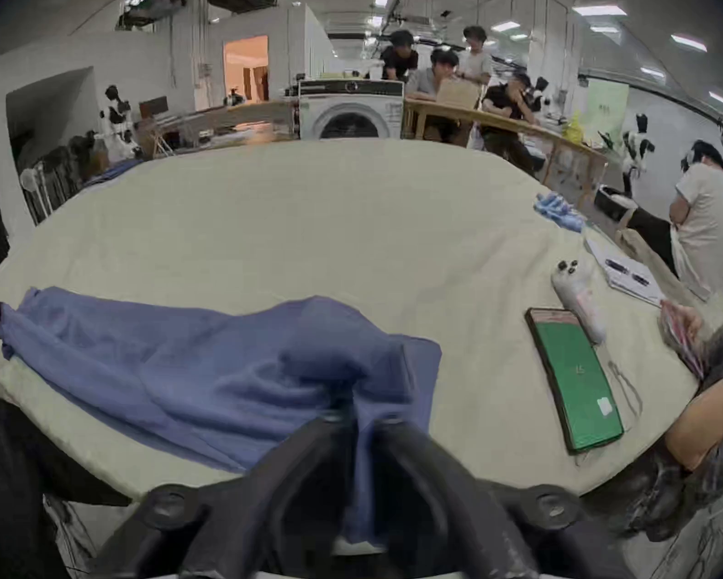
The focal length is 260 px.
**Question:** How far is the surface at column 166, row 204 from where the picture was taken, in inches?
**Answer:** 18.0in

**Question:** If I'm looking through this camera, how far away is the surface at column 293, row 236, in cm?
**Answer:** 34.9cm

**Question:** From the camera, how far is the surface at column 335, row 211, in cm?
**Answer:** 40.9cm

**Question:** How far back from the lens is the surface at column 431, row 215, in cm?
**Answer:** 41.5cm

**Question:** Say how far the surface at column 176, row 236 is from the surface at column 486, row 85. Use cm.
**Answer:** 268.8cm

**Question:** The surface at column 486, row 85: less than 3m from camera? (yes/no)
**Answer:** Yes

